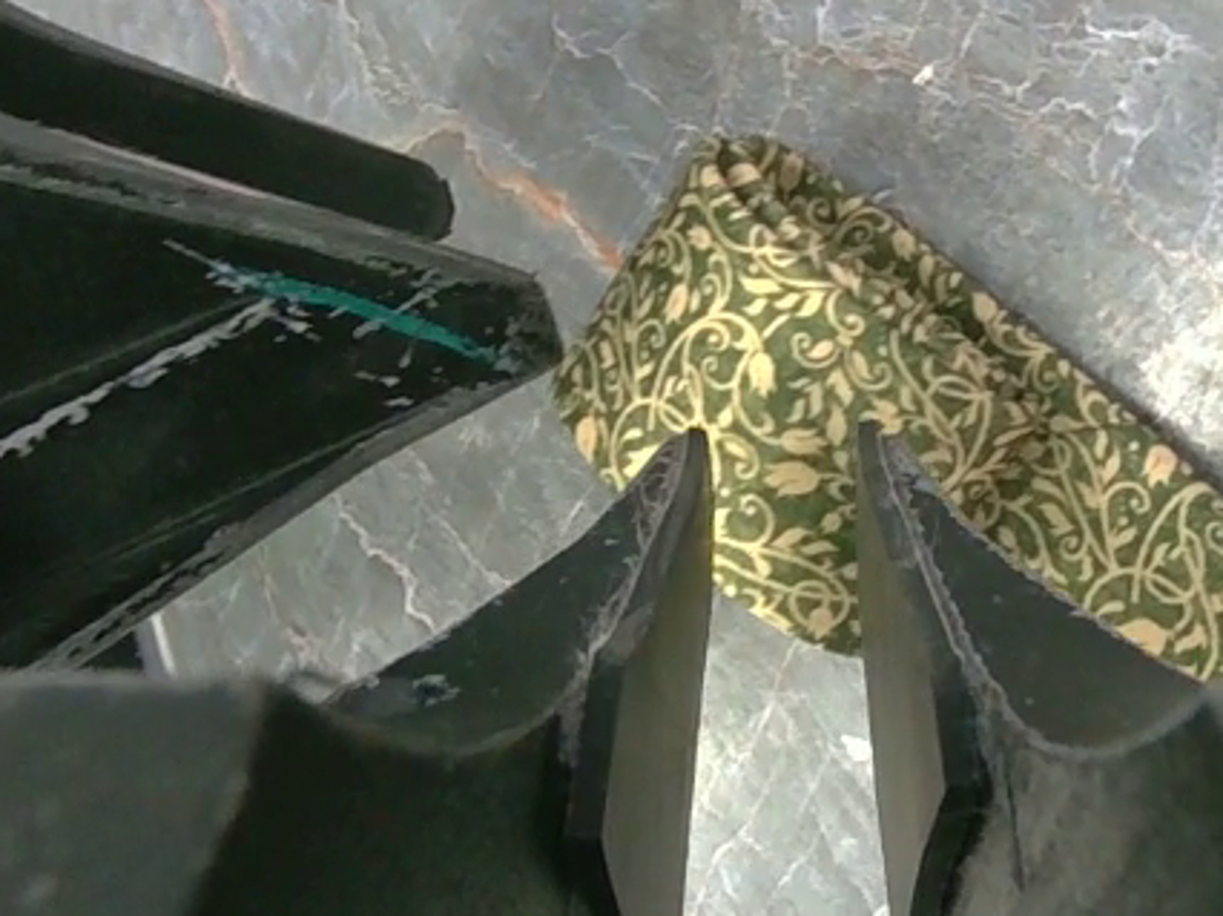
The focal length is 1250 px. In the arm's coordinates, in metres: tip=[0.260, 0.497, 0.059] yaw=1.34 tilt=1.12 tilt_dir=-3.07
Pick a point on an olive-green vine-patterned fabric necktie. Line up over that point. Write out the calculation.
Olive-green vine-patterned fabric necktie: pixel (788, 328)
Going straight down, the gripper lands at: (828, 461)
Gap right in the image ≈ -0.005 m
Gap up in the image ≈ 0.017 m
Image right, in the arm's axes = (cos(yaw), sin(yaw)) = (cos(1.34), sin(1.34)) = (0.229, 0.973)
Image up, in the arm's axes = (-sin(yaw), cos(yaw)) = (-0.973, 0.229)
Move = gap right · image right + gap up · image up = -0.005 · (0.229, 0.973) + 0.017 · (-0.973, 0.229) = (-0.018, -0.001) m
New position = tip + move = (0.260, 0.497) + (-0.018, -0.001) = (0.242, 0.496) m
Length of the move = √((-0.018)² + (-0.001)²) = 0.018 m
Lined up before the move (within 0.02 m)? 0.018 < 0.02, so yes
